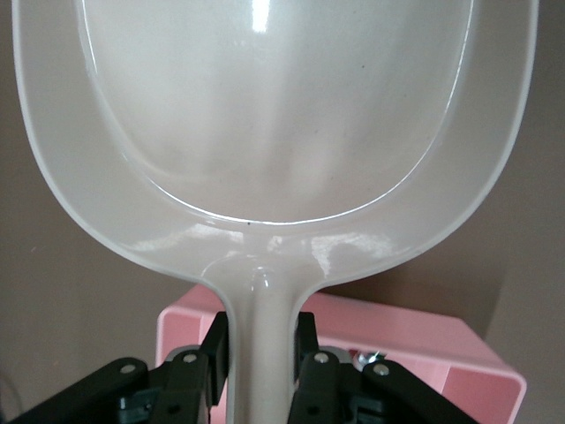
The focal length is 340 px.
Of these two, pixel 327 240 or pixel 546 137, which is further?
pixel 546 137

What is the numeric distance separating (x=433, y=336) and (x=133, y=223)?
289 millimetres

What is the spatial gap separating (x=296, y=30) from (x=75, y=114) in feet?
0.36

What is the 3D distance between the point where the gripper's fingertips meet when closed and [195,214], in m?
0.07

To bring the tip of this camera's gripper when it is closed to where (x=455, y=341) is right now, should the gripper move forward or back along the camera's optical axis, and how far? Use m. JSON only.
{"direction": "forward", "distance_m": 0.152}

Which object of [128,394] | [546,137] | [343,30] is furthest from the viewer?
[546,137]

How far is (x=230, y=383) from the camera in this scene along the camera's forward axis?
13.5 cm

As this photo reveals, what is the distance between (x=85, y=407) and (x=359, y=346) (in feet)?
0.76

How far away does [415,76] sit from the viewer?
6.57 inches

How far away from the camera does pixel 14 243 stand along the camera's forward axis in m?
0.42

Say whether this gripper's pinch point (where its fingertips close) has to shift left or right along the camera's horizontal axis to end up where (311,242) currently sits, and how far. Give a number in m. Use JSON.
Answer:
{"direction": "right", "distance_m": 0.023}

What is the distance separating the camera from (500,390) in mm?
313

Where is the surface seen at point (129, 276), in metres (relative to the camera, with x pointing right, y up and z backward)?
(-0.189, -0.074, -0.413)

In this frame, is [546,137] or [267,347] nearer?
[267,347]

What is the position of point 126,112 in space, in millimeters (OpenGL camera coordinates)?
(-79, 51, -169)

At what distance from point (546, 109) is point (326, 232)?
0.984 feet

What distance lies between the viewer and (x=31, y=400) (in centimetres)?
47.2

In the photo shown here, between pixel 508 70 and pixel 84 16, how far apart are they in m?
0.20

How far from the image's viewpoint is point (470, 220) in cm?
35.9

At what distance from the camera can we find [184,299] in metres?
0.32

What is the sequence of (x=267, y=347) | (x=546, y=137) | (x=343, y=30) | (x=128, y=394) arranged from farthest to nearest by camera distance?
(x=546, y=137)
(x=343, y=30)
(x=267, y=347)
(x=128, y=394)

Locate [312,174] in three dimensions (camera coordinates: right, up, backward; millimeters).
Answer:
(14, 22, -179)

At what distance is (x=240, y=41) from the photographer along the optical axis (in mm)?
164

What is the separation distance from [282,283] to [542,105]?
0.34m

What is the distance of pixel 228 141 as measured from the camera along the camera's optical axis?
0.576 feet

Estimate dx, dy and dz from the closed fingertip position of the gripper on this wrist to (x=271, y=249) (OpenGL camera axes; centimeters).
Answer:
(0.4, 4.6, -0.4)
